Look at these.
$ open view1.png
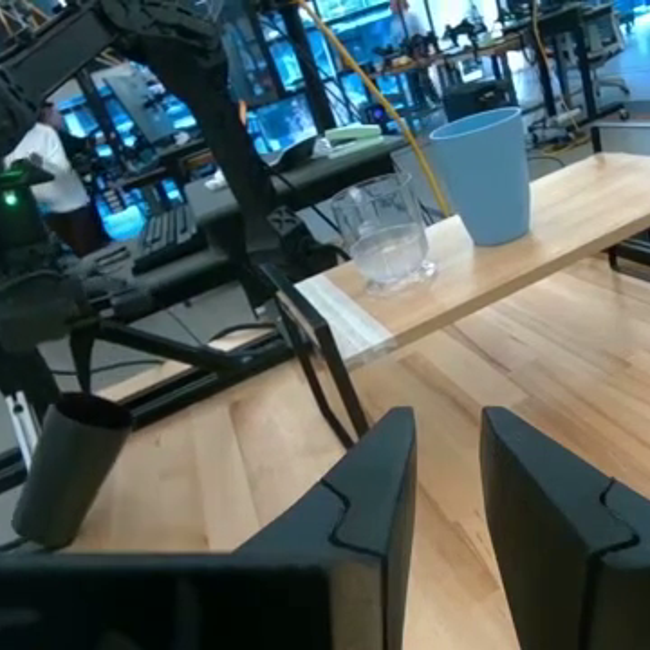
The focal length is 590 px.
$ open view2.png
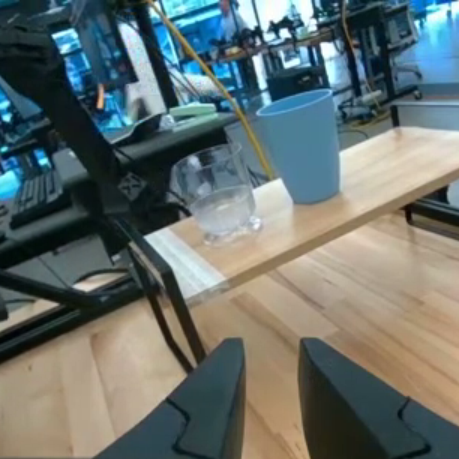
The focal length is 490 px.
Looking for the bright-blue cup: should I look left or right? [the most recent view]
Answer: right
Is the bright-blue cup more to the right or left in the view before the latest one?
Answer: right
